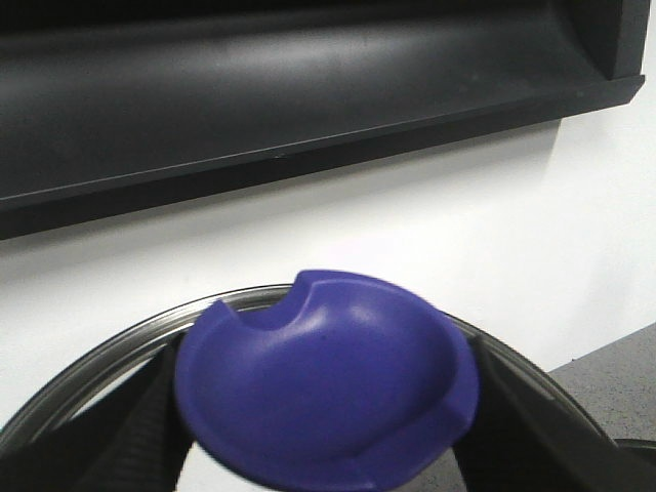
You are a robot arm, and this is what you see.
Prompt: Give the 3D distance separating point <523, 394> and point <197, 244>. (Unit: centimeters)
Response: It comes to 30.7 cm.

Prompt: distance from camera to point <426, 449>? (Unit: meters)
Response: About 0.090 m.

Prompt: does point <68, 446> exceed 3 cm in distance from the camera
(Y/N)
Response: Y

